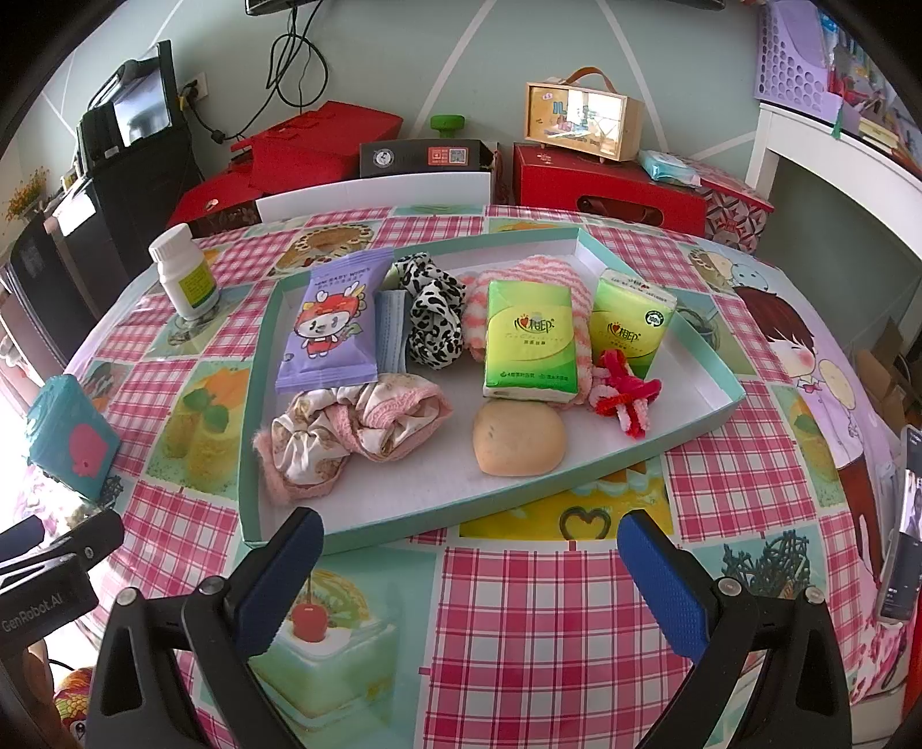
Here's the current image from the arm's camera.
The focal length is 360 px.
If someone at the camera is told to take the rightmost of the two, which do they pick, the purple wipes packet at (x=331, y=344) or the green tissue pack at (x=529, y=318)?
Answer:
The green tissue pack.
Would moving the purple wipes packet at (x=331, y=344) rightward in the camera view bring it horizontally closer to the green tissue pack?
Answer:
Yes.
